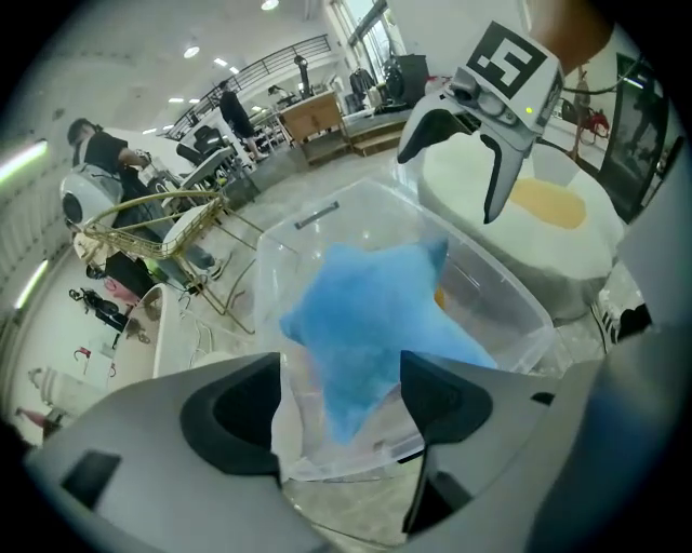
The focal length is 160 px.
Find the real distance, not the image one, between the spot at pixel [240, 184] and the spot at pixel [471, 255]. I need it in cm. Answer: 259.1
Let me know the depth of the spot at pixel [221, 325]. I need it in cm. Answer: 78.2
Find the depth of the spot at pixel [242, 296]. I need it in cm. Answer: 85.1
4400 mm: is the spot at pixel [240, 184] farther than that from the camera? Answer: no
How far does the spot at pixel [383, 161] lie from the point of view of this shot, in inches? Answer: 52.2
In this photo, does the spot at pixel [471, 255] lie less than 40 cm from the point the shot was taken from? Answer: yes
